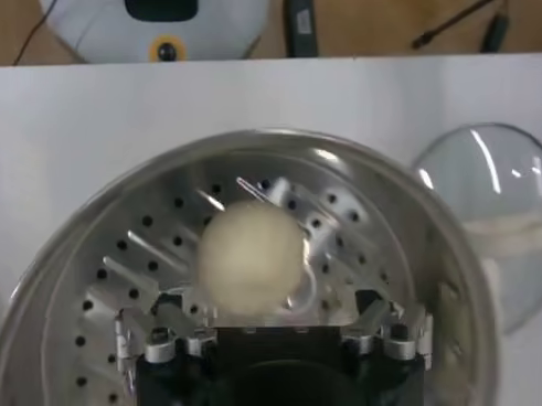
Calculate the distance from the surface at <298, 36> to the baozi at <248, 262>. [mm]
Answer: 1036 millimetres
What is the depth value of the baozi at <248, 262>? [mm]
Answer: 236 millimetres
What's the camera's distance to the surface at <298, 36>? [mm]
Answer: 1114 millimetres
